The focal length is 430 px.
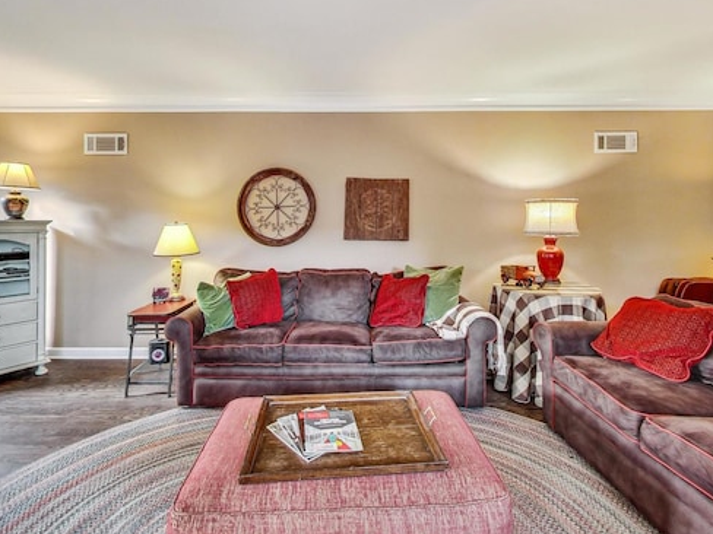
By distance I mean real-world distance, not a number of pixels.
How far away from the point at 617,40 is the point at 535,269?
5.99ft

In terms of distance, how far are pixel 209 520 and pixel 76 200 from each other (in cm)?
382

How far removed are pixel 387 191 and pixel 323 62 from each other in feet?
4.15

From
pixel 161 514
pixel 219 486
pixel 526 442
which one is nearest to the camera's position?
pixel 219 486

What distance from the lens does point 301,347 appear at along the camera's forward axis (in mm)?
2892

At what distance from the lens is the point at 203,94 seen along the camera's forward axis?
12.7 ft

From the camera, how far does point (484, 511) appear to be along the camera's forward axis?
1.29 meters

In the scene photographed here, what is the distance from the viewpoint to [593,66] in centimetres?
336

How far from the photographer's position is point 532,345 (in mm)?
3144

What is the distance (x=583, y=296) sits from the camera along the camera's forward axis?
10.4 feet

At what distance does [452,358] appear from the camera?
2910mm

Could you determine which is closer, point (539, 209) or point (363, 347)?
point (363, 347)

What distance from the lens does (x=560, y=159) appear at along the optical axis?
13.3 ft

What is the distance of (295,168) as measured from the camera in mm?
4046

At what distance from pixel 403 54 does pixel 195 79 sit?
5.59 feet

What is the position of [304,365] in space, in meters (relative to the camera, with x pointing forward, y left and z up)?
(2.89, 0.35, -0.66)

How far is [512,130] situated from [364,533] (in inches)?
147

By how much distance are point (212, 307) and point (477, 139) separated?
2765 millimetres

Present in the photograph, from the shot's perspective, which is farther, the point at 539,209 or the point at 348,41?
the point at 539,209

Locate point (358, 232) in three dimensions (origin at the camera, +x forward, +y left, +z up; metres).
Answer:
(4.05, -0.02, 0.32)

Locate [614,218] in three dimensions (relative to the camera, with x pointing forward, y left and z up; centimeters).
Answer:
(408, -237, 45)

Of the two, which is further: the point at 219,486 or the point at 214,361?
the point at 214,361

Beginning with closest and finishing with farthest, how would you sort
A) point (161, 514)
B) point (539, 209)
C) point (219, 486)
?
point (219, 486), point (161, 514), point (539, 209)
